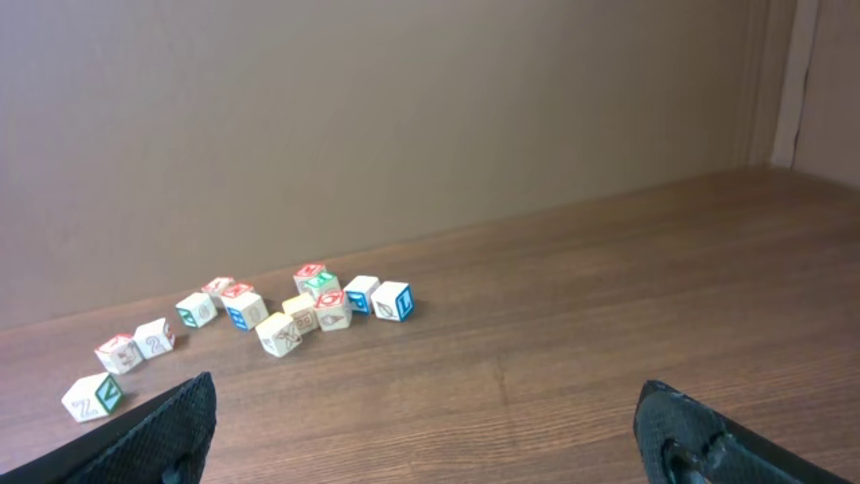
The approach-axis offset between the TCP and the small pale wooden cube @ (90, 398) is 0.227 meters.
Relative to the gripper, the small pale wooden cube @ (90, 398) is on the left.
